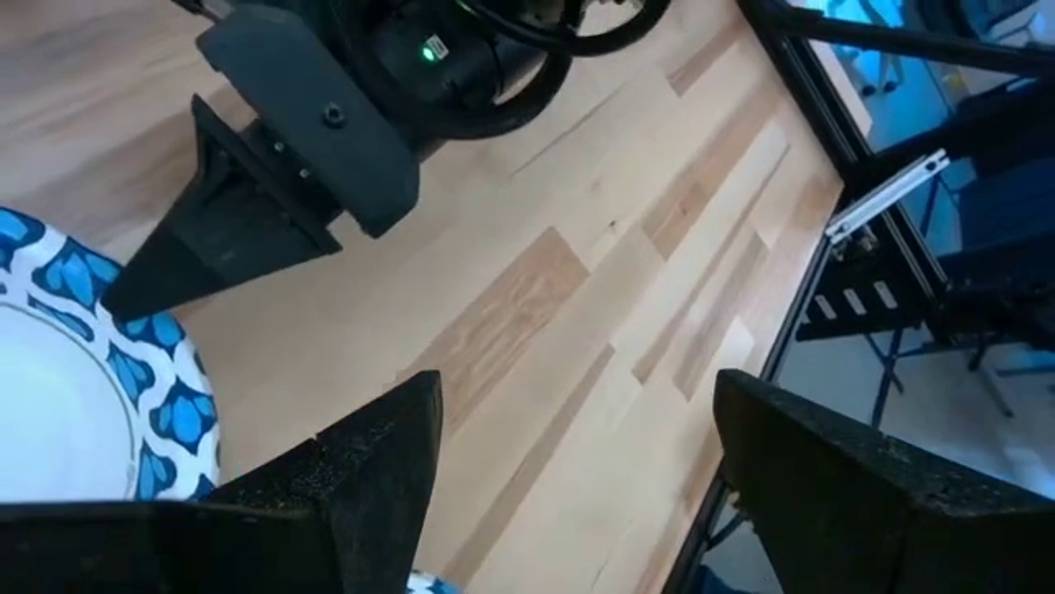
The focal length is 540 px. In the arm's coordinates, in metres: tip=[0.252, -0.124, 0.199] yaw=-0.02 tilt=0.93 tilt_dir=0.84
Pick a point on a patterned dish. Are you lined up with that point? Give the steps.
Patterned dish: pixel (107, 410)
Going straight down, the gripper lands at: (285, 435)
Error right in the image ≈ -0.068 m
Error up in the image ≈ 0.008 m
Image right, in the arm's axes = (cos(yaw), sin(yaw)) = (cos(-0.02), sin(-0.02)) = (1.000, -0.020)
Image up, in the arm's axes = (-sin(yaw), cos(yaw)) = (0.020, 1.000)
Move = error right · image right + error up · image up = -0.068 · (1.000, -0.020) + 0.008 · (0.020, 1.000) = (-0.068, 0.009) m
Target = tip + move = (0.252, -0.124) + (-0.068, 0.009) = (0.184, -0.115) m
Length of the move = √((-0.068)² + 0.009²) = 0.069 m
Lined up (within 0.02 m)? 0.069 ≥ 0.02, so no
